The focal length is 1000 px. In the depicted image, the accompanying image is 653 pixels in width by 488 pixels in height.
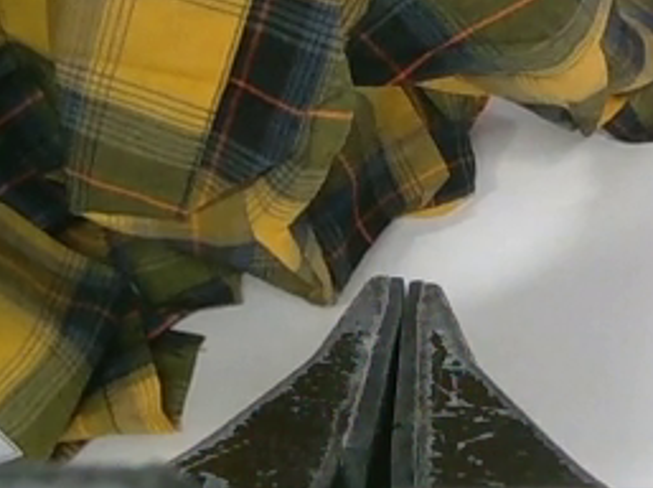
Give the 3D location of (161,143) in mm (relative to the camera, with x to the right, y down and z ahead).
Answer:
(-57, -36, 355)

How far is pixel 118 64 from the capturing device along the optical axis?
13.26 inches

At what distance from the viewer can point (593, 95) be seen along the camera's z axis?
1.329 ft

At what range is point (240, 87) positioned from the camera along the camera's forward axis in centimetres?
34.0

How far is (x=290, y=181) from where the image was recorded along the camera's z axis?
35.7 centimetres

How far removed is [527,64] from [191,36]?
121 mm

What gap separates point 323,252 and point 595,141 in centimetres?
19.1

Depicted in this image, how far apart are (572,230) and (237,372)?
189 millimetres

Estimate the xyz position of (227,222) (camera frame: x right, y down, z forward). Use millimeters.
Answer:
(-37, -9, 386)

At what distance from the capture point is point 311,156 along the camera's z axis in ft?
1.15

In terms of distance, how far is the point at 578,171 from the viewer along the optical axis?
54.3 centimetres

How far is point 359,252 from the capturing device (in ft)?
1.58

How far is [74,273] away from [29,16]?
0.11 m

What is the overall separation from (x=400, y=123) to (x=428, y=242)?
0.06m

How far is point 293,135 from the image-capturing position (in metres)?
0.34

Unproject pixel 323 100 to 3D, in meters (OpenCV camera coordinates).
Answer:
(0.000, -0.049, 0.342)

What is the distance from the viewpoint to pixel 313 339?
488 mm

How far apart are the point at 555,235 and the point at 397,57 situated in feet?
0.67
